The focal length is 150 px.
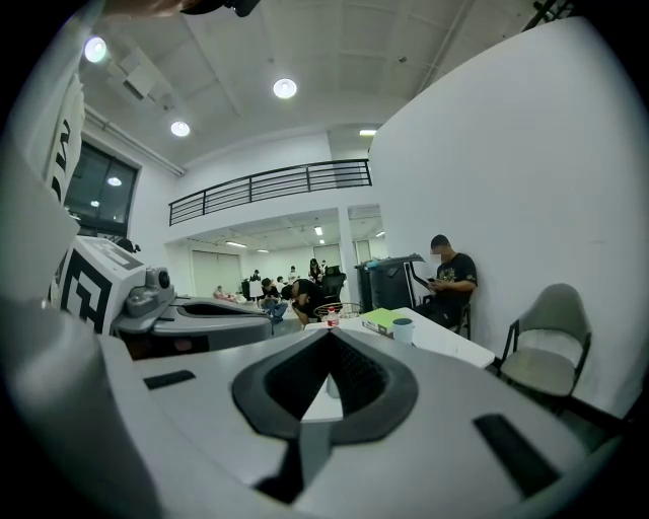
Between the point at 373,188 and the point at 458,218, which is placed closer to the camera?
the point at 458,218

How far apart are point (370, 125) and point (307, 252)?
5.146 m

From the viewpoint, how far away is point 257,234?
4.924 meters

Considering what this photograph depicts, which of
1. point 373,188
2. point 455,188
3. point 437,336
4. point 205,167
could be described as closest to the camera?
point 437,336

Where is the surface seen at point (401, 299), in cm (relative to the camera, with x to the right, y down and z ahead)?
(83.7, 50.3, 162.3)

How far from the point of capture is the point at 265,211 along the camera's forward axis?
135.11 inches

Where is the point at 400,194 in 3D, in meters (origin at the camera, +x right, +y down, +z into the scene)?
(1.208, -1.038, 2.330)

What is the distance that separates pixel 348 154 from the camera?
4.956 meters

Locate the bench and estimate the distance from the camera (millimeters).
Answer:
[451,348], 433 millimeters

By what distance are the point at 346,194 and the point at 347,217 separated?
22.92 inches

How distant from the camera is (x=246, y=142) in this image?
371.2cm

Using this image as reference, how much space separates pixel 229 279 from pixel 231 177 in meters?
4.745

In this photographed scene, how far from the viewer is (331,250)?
648.1cm

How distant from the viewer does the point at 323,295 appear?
7.476ft

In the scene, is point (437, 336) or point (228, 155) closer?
point (437, 336)

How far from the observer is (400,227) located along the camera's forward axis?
2.528 m

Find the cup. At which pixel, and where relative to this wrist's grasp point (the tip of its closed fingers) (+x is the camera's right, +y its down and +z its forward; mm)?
[405,331], offset (289, 226, 385)

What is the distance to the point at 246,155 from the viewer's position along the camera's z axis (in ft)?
12.559

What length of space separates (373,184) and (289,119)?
120.74 inches
